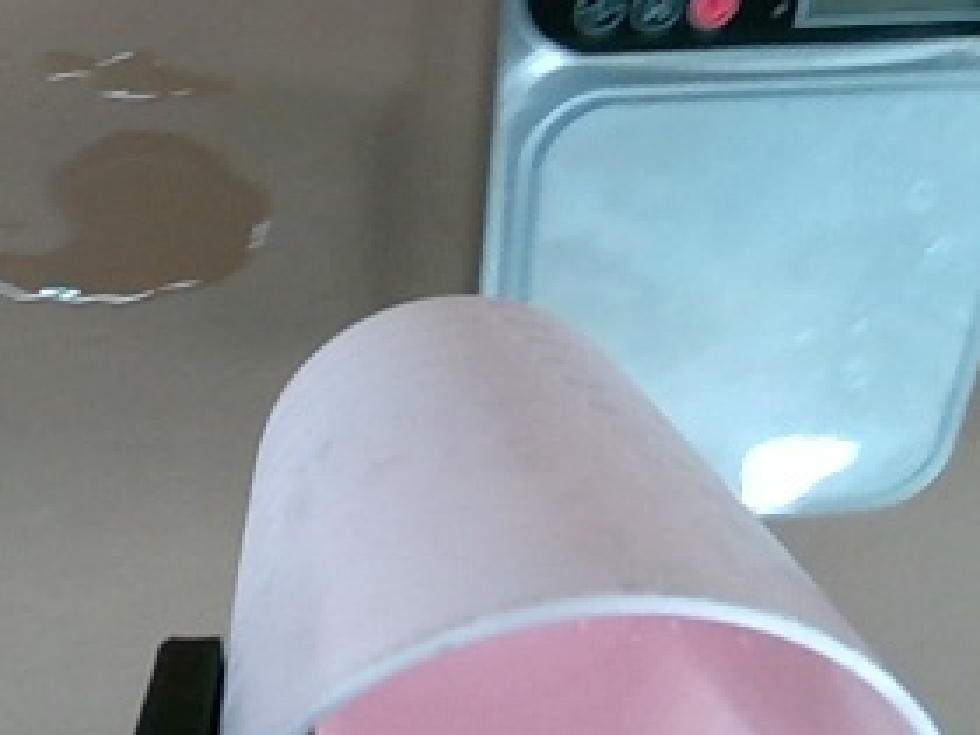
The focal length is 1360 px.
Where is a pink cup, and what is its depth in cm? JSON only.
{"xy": [512, 610], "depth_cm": 11.6}
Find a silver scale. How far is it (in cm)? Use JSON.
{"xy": [771, 103], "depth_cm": 33.7}
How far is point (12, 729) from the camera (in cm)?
45.5
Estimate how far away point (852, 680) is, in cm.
15.3
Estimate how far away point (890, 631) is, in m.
0.497
